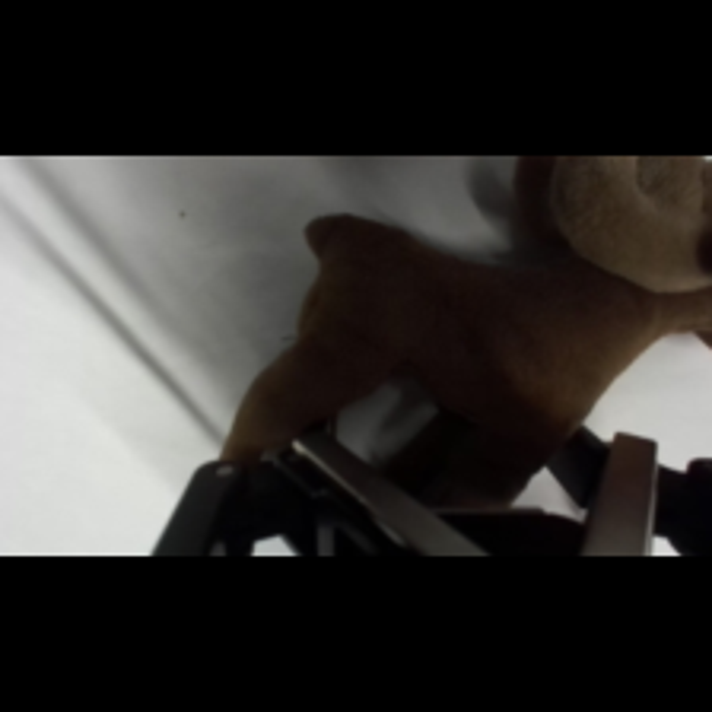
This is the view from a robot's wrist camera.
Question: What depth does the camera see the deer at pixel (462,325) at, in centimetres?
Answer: It's 12.2 centimetres away.

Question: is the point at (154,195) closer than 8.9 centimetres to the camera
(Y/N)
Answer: N

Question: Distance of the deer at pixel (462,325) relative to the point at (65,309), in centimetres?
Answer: Somewhere around 16.2 centimetres.

